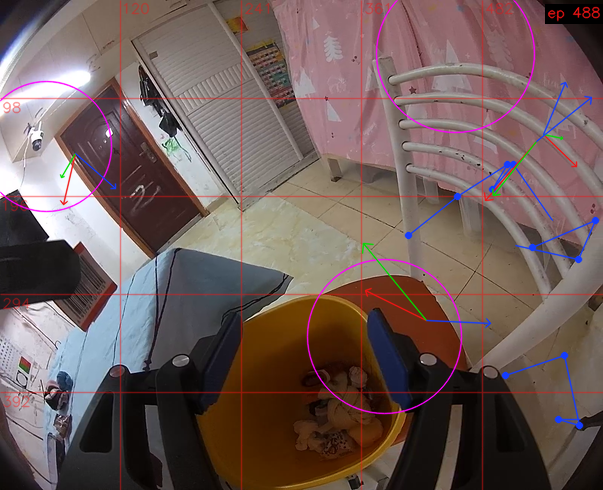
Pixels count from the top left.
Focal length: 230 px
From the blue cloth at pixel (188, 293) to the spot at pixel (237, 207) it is 199.2 centimeters.
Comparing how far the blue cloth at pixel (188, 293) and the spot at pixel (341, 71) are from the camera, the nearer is the blue cloth at pixel (188, 293).
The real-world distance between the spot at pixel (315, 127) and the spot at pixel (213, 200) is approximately 154.9 centimeters.
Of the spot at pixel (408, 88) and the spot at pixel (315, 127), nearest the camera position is the spot at pixel (408, 88).
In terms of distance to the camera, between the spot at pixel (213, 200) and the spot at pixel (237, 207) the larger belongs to the spot at pixel (213, 200).
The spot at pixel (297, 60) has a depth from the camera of 108.2 centimeters.
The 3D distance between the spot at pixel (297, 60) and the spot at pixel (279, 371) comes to 161.8 centimeters.
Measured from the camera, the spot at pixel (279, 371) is 33.8 centimeters away.
